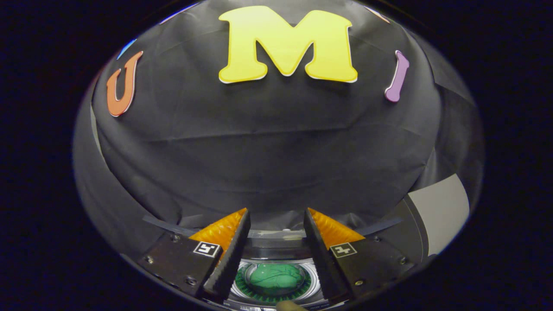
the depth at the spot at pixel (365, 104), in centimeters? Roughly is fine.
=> ~35 centimeters
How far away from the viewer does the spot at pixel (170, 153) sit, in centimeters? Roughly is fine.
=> ~38 centimeters
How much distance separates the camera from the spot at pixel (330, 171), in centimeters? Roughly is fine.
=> ~52 centimeters
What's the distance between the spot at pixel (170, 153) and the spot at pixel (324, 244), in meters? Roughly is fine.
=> ~0.53 meters
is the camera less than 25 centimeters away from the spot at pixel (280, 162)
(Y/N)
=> N
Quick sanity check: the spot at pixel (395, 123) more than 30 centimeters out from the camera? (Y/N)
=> Y
